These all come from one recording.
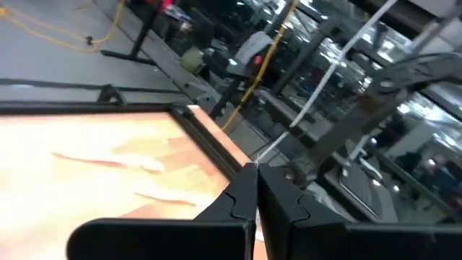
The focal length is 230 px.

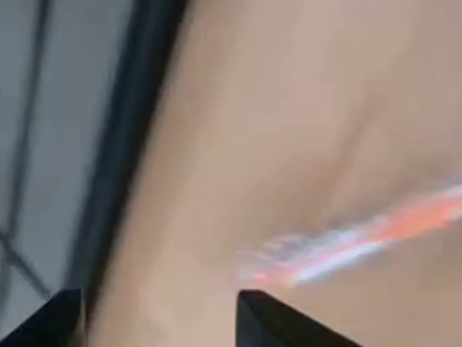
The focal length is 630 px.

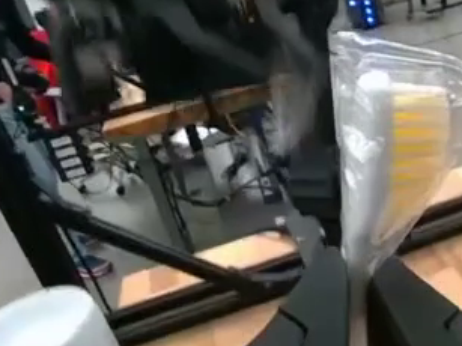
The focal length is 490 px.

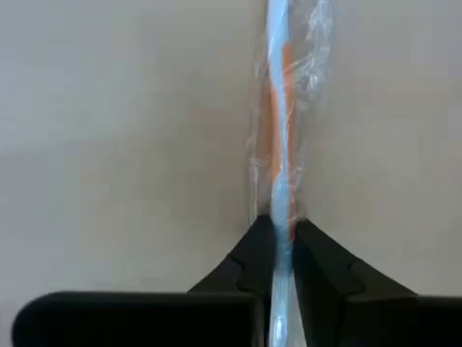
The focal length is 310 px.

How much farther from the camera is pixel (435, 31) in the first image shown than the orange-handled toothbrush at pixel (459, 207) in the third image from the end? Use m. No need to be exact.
2.3 m
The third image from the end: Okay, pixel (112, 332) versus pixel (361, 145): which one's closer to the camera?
pixel (361, 145)
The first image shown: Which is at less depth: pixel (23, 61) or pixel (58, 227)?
pixel (58, 227)
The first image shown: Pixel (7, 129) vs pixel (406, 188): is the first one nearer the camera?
yes
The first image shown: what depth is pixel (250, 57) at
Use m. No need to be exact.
3.0 m
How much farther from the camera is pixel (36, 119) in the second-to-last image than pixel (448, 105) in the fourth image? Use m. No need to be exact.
1.9 m
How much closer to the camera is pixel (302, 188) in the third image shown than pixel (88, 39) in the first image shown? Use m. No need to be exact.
2.0 m
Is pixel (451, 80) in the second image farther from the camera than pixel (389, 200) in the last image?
yes
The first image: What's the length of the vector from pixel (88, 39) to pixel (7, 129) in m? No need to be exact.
2.8 m
